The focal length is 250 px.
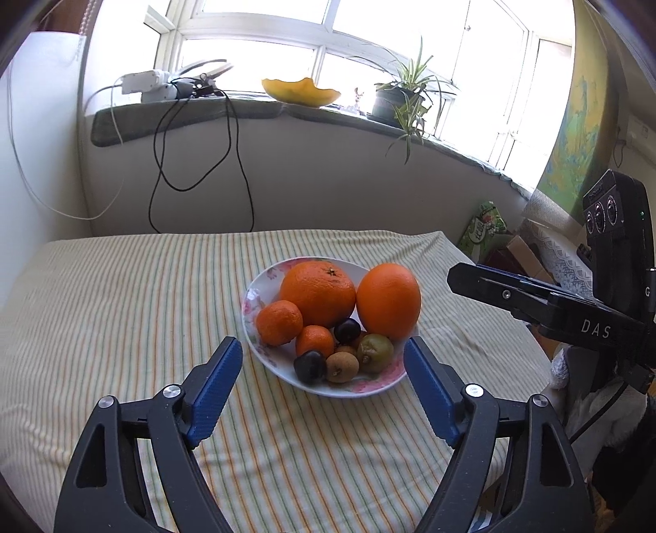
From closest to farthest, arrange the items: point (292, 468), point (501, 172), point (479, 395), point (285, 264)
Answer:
point (479, 395)
point (292, 468)
point (285, 264)
point (501, 172)

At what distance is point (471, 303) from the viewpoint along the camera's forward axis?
350mm

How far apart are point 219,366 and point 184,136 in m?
0.480

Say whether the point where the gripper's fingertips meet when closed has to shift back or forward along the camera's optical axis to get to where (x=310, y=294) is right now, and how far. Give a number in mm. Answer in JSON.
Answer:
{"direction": "forward", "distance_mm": 89}

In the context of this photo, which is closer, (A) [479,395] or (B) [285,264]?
(A) [479,395]

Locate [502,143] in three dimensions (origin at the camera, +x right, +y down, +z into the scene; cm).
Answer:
(144.4, -104.3, 145.0)

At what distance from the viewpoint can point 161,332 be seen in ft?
0.685

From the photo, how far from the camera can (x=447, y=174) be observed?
64.5 cm

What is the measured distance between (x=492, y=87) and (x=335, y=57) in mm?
1230

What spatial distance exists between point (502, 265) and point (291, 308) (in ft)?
2.760

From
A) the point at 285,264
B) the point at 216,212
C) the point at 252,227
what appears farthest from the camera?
the point at 252,227

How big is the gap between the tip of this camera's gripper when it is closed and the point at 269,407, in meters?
0.100

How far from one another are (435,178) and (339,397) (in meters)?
0.674

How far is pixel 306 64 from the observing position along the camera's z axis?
0.927m

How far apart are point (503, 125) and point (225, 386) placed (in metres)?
2.297

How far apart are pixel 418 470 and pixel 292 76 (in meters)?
1.410

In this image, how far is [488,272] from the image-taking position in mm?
117

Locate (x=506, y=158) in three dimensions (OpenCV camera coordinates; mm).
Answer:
(1501, -936, 1503)

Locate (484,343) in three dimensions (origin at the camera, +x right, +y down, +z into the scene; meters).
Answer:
(0.223, 0.098, 0.287)

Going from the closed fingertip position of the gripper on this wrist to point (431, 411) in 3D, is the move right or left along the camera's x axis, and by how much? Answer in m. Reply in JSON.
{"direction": "right", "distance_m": 0.040}

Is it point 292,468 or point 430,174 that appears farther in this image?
point 430,174

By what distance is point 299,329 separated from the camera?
201mm

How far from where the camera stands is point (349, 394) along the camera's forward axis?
0.173m

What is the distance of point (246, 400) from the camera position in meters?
0.181

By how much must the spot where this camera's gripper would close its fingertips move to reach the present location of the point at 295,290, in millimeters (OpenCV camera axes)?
(-24, -19, 93)

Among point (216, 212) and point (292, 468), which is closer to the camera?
point (292, 468)

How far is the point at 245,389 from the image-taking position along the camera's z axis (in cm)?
18.9
